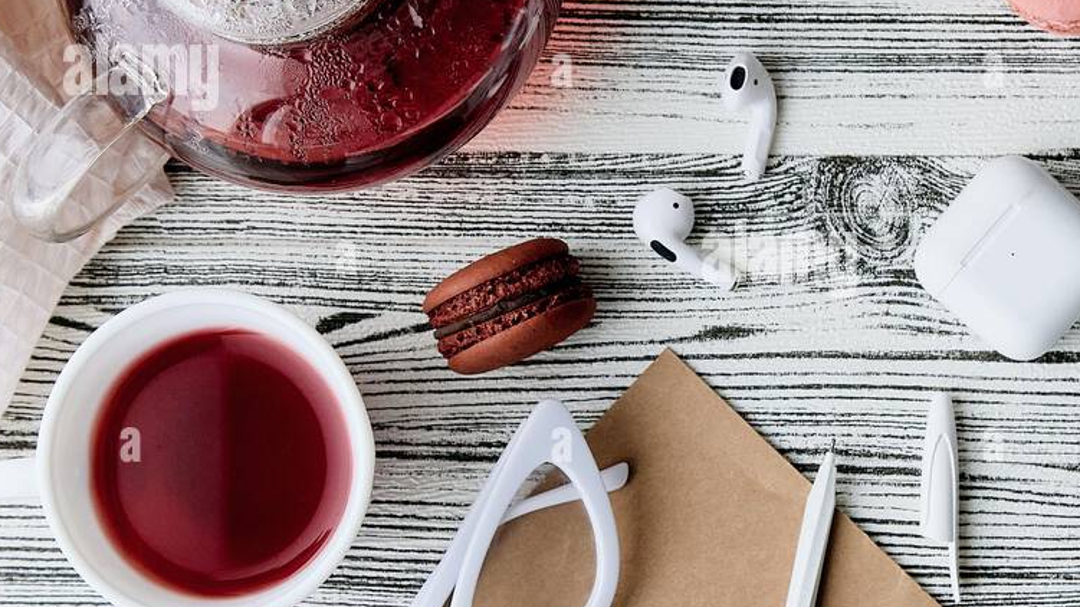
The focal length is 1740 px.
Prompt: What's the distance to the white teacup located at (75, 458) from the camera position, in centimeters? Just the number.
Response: 49.3

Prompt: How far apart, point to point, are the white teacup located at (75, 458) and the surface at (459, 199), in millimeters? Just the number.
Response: 134

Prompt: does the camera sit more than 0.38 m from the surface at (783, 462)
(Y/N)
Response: Y

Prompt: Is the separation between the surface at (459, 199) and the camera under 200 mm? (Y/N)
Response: N

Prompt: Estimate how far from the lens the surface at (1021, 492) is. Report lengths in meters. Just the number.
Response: 0.535

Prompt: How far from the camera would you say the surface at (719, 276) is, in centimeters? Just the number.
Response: 52.9

